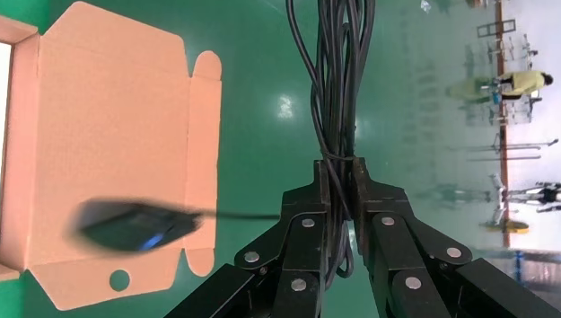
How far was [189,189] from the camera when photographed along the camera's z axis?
0.52 metres

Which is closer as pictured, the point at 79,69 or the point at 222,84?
the point at 79,69

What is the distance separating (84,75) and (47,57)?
0.118 ft

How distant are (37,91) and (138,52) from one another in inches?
4.56

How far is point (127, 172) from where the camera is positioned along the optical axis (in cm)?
45.6

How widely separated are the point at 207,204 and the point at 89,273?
16.4 centimetres

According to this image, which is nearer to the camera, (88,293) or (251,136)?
(88,293)

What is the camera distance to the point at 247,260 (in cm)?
10.1

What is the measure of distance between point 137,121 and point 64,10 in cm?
15.0

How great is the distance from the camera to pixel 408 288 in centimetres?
8.4

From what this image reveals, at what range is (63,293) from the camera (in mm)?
405

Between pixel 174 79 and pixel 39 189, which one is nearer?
pixel 39 189

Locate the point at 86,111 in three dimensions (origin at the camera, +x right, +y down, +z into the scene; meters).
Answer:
(-0.202, -0.049, 0.430)

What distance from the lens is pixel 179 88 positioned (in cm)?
51.3

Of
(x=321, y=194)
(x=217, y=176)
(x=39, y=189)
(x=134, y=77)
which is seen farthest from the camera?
(x=217, y=176)

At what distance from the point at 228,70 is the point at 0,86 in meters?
0.27

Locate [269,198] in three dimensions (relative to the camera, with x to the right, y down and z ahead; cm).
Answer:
(-1.6, 6.4, 64.0)

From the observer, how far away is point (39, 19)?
44.9 cm

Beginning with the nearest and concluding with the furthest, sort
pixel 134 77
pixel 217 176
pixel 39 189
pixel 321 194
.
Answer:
1. pixel 321 194
2. pixel 39 189
3. pixel 134 77
4. pixel 217 176

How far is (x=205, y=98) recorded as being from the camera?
1.784 ft

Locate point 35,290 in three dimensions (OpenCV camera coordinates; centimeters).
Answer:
(-25.6, 13.9, 42.9)

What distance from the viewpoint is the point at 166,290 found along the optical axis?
492 millimetres

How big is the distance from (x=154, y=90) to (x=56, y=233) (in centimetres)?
18.9
